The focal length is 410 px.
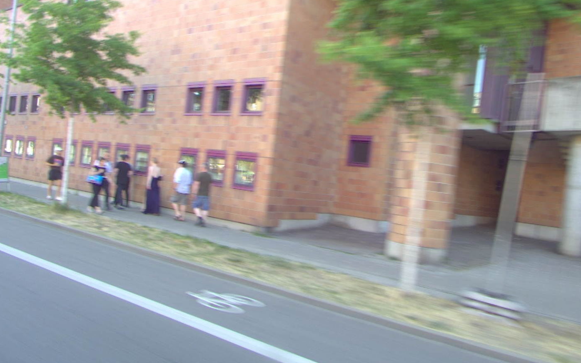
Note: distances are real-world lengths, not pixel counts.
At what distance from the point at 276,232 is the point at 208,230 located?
1876 mm

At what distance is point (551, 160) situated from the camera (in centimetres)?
1441

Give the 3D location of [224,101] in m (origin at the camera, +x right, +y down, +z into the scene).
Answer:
(-2.36, -2.76, 15.01)

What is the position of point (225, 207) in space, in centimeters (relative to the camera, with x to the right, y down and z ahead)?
(-188, 73, 1192)

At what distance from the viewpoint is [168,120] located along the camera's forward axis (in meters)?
13.7

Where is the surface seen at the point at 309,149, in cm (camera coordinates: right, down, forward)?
(60, -93, 1252)

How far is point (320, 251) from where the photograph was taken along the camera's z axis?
31.4 feet

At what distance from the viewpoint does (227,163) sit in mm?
12003

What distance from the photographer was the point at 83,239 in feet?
29.8

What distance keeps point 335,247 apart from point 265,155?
3.08m

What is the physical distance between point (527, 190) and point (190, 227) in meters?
12.2

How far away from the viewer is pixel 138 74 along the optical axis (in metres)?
12.6

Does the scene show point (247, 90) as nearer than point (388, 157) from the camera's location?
Yes

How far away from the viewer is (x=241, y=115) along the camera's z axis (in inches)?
464

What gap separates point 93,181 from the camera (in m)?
11.9

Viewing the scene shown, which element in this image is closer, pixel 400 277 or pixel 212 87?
pixel 400 277

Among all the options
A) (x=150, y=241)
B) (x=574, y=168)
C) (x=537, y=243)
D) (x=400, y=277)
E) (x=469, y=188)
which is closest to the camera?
(x=400, y=277)

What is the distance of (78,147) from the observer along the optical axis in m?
16.9

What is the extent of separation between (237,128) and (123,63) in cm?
383

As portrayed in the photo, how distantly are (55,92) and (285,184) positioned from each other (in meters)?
6.17

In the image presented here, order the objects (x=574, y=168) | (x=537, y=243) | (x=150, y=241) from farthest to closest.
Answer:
(x=537, y=243), (x=574, y=168), (x=150, y=241)

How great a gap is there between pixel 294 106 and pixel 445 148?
179 inches
